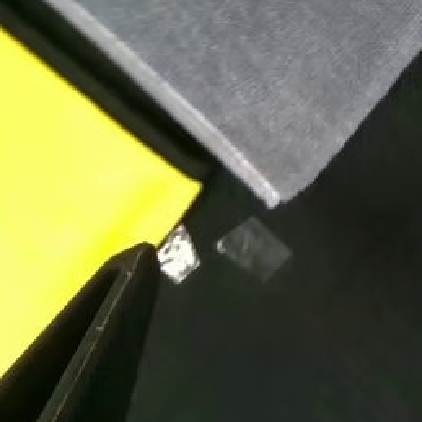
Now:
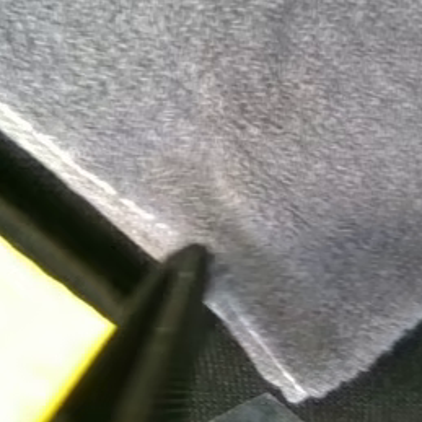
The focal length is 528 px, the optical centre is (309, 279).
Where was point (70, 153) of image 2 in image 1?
[141, 56]
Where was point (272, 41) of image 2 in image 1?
out of view
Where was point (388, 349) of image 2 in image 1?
[324, 173]
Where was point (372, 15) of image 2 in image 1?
out of view
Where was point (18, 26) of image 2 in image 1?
out of view
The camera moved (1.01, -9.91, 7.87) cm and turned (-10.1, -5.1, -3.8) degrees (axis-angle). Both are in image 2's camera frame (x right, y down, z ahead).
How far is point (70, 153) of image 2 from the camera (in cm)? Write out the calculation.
Same point in image 1: (141, 56)
Lens distortion: small
Without the rotation = (141, 56) rotated by (10.1, 5.1, 3.8) degrees = (197, -67)
Parallax in y = -67 − 153 = -220 px
Pixels from centre = -67 − 279 = -346 px
Depth = (focal length × move down − pixels from centre × move ahead) ÷ parallax = (528 × (-9.91) − (-346) × 7.87) ÷ (-220) = (-5232.48 − (-2723.02)) ÷ (-220) = -2509.46 ÷ (-220) = 11.4 cm
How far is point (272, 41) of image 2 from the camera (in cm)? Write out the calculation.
Same point in image 1: out of view, so can't triangulate
Depth by eye ≈ 10.1 cm
